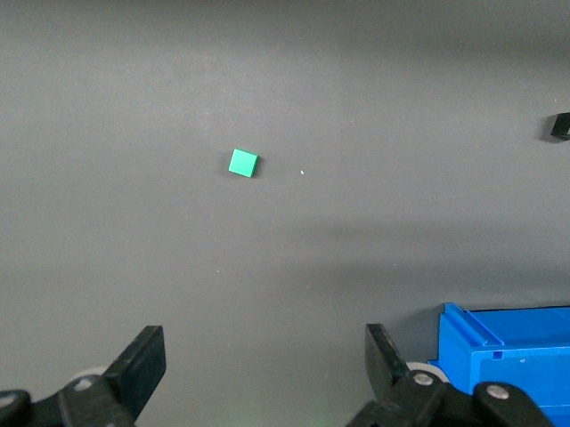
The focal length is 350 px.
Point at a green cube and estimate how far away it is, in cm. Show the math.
Location: (243, 163)
Endpoints: (230, 159), (256, 167)
Apparent size = √((256 - 230)² + (167 - 159)²) = 27 px
Real size ≈ 4.2 cm
Distance from the camera = focal length · real size / apparent size = 350 · 4.2 / 27 = 54.4 cm
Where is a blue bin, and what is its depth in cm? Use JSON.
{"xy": [508, 352], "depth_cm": 47.3}
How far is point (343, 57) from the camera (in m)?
0.53
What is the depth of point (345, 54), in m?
0.53
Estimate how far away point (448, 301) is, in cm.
61.6
